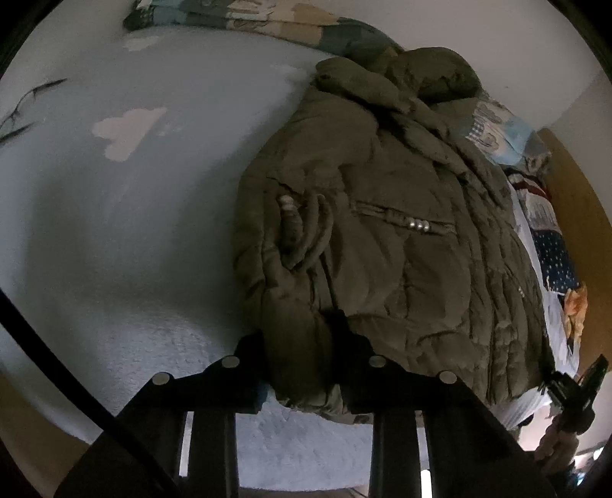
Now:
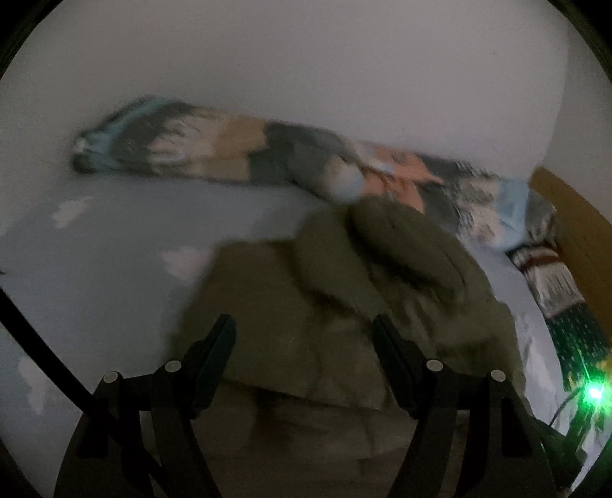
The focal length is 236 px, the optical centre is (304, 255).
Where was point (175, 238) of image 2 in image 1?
[272, 58]
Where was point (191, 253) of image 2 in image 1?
[290, 67]
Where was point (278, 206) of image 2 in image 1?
hidden
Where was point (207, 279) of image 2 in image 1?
[333, 67]
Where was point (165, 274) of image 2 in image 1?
[274, 71]
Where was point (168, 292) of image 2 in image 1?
[281, 79]
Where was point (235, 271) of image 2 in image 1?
[352, 68]
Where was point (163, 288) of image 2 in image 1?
[276, 77]
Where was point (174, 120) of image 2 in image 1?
out of view
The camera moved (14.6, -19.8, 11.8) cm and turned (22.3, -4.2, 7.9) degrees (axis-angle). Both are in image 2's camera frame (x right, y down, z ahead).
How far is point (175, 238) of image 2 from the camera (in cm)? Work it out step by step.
Match in image 1: (272, 58)
Lens distortion: too large to triangulate
Depth ≈ 36.8 cm
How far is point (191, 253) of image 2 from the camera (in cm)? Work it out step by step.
Match in image 1: (290, 67)
Lens distortion: too large to triangulate
Depth ≈ 35.3 cm
